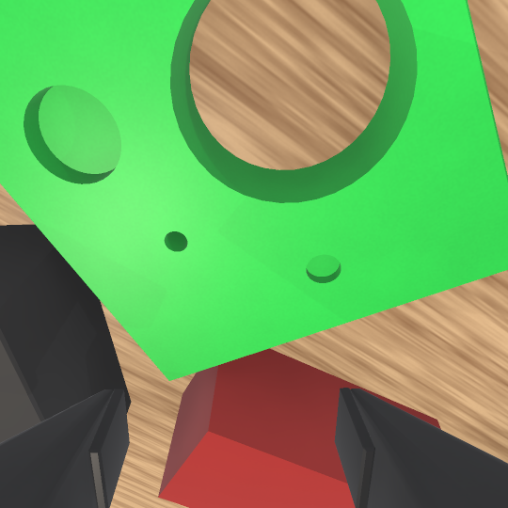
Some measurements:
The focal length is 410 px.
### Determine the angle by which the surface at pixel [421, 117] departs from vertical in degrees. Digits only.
90

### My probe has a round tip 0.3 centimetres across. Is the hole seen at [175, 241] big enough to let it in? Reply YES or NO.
YES

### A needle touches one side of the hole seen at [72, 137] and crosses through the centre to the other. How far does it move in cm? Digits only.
2.4

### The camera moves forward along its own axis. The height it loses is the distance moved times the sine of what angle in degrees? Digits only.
58

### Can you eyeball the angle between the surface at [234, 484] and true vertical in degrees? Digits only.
90

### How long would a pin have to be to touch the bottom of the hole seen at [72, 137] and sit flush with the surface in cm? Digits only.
0.7

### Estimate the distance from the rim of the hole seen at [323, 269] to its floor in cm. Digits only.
0.3

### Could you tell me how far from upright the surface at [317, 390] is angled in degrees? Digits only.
0

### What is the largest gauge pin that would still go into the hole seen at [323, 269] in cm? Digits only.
1.0

